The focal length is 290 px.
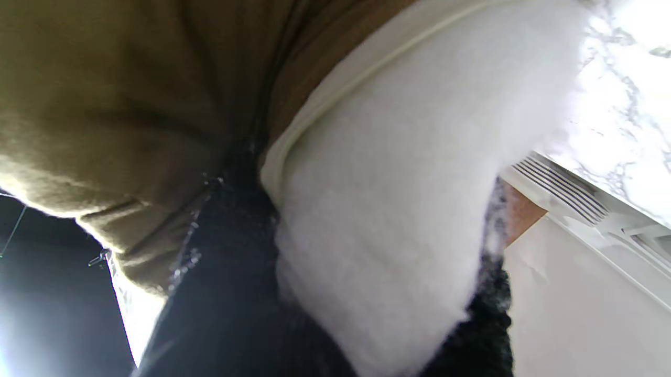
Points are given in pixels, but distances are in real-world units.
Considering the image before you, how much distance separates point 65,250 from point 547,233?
381.6 cm

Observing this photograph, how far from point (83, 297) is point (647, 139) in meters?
3.57

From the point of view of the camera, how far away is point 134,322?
36.56 inches

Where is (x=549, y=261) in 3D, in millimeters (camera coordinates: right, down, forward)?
(343, 95, 444)

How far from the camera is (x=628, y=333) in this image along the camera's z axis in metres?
0.38

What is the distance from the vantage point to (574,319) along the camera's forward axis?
0.41 meters

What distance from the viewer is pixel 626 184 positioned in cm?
33.8

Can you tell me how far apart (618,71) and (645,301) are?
35.6 centimetres

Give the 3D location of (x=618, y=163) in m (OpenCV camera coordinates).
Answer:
(0.324, -0.042, 0.315)

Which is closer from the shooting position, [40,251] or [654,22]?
[654,22]

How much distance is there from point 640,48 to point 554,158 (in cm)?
26.6

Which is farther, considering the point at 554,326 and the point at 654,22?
the point at 554,326

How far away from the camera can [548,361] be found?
0.42 meters

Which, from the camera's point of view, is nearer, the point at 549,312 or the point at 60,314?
the point at 549,312

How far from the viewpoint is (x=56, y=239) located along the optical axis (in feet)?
9.40

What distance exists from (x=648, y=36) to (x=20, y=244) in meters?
3.99

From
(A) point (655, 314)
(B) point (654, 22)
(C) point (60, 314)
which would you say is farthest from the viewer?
(C) point (60, 314)

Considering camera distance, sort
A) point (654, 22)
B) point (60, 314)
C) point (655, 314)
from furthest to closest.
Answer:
1. point (60, 314)
2. point (655, 314)
3. point (654, 22)

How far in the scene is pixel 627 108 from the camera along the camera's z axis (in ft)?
0.80

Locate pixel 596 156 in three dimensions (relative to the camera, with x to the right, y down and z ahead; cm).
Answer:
(31.9, -5.2, 33.7)

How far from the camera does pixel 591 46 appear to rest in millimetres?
217

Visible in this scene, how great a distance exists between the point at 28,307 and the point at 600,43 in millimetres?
3561

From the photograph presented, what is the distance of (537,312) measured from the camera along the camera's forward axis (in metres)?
0.44
